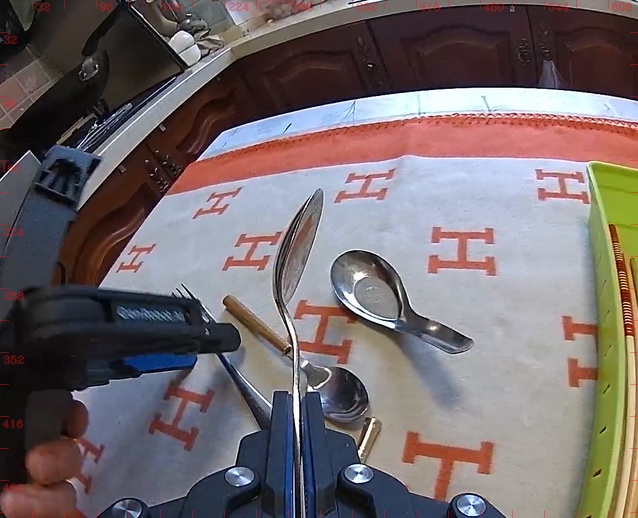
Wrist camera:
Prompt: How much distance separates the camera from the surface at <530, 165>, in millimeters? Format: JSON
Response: {"answer_mm": 275}

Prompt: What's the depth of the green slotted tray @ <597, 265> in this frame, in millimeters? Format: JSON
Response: {"answer_mm": 178}

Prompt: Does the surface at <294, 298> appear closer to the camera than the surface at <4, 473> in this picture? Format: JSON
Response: {"answer": false}

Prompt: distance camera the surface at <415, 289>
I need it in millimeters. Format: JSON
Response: {"answer_mm": 227}

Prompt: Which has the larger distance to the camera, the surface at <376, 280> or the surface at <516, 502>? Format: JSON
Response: {"answer": "surface at <376, 280>"}

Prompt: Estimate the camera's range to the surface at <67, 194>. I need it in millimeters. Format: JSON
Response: {"answer_mm": 135}

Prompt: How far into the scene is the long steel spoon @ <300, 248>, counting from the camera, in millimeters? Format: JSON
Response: {"answer_mm": 163}

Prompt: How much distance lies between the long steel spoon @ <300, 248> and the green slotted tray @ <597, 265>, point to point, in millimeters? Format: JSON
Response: {"answer_mm": 184}

